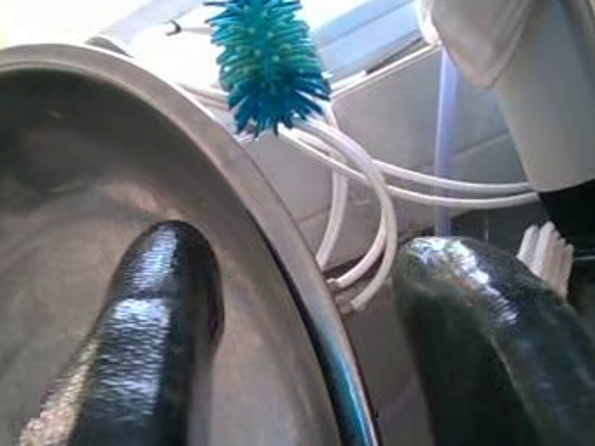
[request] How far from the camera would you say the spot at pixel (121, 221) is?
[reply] 0.157 m
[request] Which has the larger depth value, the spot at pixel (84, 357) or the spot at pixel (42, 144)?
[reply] the spot at pixel (42, 144)
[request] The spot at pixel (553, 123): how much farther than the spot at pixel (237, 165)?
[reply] 0.281 m
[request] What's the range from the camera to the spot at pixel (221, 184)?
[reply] 0.100 m
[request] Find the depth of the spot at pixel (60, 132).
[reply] 0.152 m
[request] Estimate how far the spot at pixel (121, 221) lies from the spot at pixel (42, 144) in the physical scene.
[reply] 0.025 m
